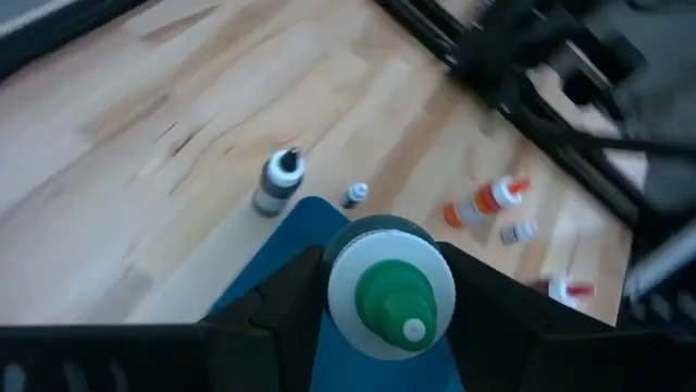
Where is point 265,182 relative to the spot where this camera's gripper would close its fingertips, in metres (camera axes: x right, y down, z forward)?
(-0.081, -0.033, 0.185)

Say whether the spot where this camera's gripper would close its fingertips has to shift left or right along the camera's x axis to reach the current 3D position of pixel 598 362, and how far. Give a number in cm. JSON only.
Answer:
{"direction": "right", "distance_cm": 2.1}

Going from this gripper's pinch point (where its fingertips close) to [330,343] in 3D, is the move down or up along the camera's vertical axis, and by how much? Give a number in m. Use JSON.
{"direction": "down", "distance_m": 0.121}

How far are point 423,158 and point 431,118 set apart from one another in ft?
0.23

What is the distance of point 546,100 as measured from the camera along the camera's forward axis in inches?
22.86

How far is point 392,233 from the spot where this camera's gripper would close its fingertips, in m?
0.03

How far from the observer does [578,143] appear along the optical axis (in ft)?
1.74

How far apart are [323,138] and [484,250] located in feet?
0.81

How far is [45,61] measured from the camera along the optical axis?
1.083 ft

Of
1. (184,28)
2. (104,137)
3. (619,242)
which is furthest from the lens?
(619,242)

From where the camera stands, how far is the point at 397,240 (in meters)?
0.08

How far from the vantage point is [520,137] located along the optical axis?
0.55 m

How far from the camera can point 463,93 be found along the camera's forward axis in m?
0.54

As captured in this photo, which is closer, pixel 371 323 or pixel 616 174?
pixel 371 323

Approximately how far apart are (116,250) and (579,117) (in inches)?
27.41

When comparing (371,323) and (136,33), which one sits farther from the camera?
(136,33)

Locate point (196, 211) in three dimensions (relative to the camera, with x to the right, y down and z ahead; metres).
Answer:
(-0.148, 0.012, 0.337)

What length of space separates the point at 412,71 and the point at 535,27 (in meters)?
0.21

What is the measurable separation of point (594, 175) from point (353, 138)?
0.41m

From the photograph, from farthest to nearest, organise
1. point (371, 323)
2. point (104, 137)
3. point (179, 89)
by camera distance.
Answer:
point (179, 89) → point (104, 137) → point (371, 323)

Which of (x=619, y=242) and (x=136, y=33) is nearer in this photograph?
(x=136, y=33)

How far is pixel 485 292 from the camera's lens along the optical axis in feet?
0.24

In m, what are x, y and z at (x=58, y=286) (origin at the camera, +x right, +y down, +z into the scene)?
(-0.235, 0.070, 0.280)

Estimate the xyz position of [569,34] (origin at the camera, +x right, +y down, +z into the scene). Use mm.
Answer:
(192, -145, 306)

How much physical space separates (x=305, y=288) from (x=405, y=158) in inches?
15.37

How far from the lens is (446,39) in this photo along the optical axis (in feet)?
1.76

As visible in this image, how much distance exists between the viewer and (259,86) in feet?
1.34
